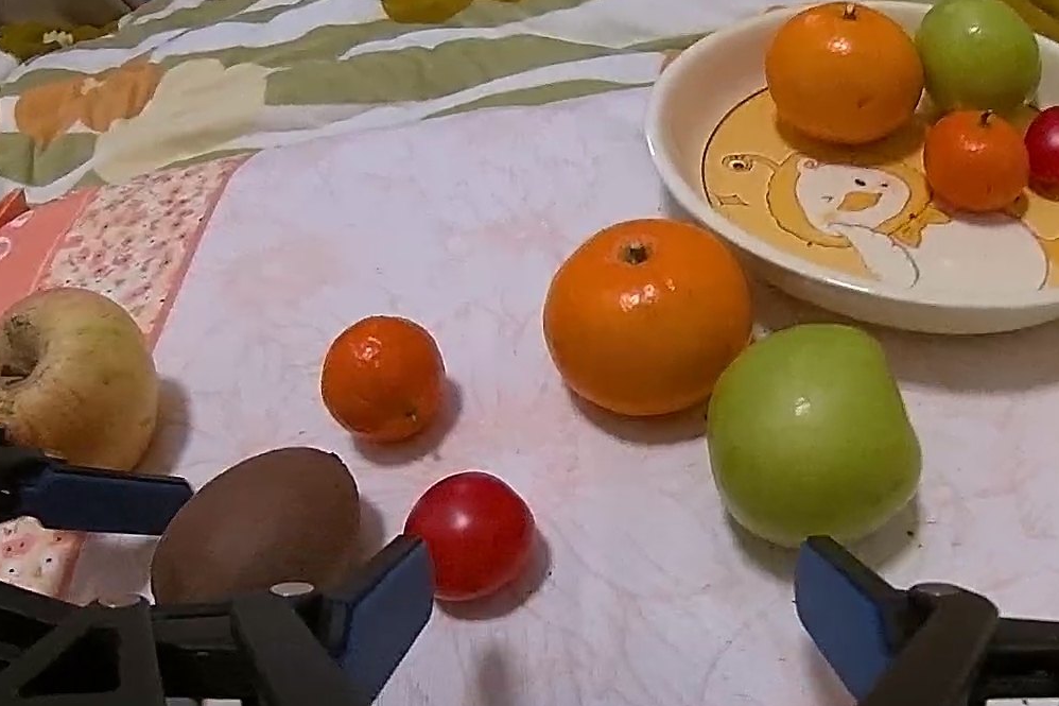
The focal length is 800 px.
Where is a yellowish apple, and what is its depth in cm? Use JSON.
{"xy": [63, 367], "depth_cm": 20.4}
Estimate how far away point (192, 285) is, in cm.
30.7
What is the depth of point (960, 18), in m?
0.269
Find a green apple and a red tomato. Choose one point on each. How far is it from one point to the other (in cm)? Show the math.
Green apple: at (811, 434), depth: about 16.8 cm
Red tomato: at (475, 531), depth: about 18.6 cm
Difference across the image: about 8.0 cm
Depth difference = 18.6 - 16.8 = 1.8 cm
Straight-line distance = sqrt(difference across the image^2 + depth difference^2) = sqrt(8.0^2 + 1.8^2) = 8.2 cm
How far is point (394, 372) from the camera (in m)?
0.218
